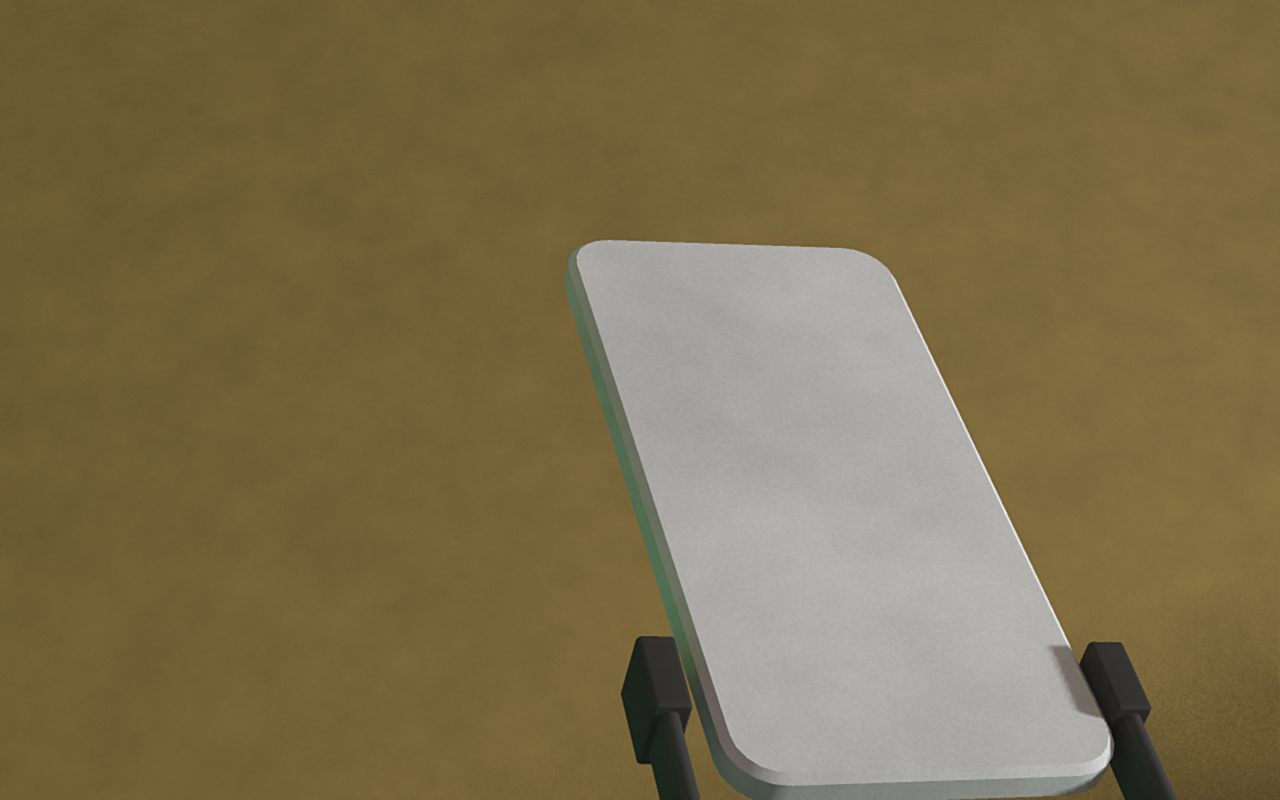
The estimated depth of the phone at (826, 531) from the camera is 45.9 cm.
Of the spot at (337, 684) and the spot at (741, 202), the one in front from the camera's view is the spot at (337, 684).
The phone at (826, 531) and the spot at (633, 283) are 7.8 cm apart.
In the depth comparison of the spot at (1163, 180) and the spot at (633, 283), the closer one is the spot at (633, 283).
The spot at (1163, 180) and the spot at (741, 202) are 33.7 cm apart.
Taking the spot at (868, 734) as the reference, the spot at (769, 231) is farther away by 151.0 cm.
Looking through the camera, the spot at (1136, 755) is about 43.0 cm away.
